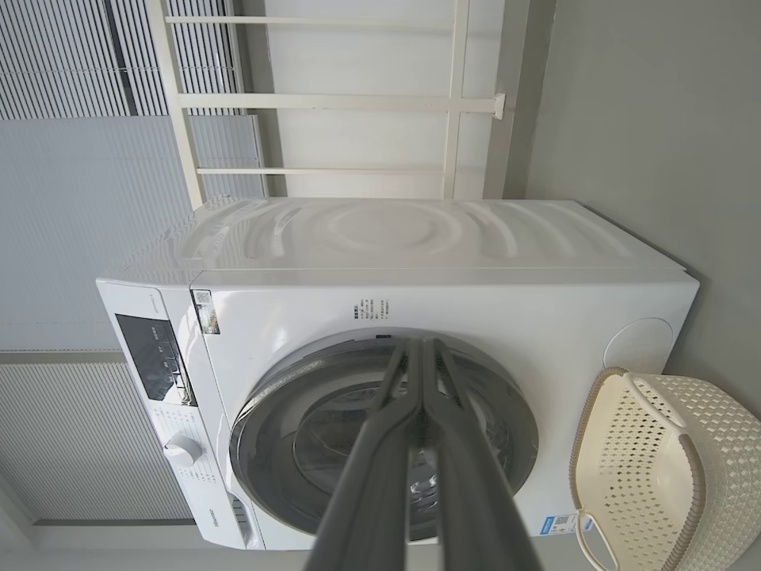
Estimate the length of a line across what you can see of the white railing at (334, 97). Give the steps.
Physical span ≈ 77.7 cm
Edges: (167, 104), (461, 93)
Span in pixels = √((461 − 167)² + (104 − 93)²) = 294 px
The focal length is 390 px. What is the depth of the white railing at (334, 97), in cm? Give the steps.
Depth = focal length × physical span / span in pixels = 390 × 77.7 / 294 = 103.1 cm
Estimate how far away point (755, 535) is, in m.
0.392
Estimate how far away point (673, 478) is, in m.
0.572
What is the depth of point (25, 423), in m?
1.597
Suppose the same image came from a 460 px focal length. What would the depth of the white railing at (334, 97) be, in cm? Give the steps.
Depth = focal length × physical span / span in pixels = 460 × 77.7 / 294 = 121.6 cm
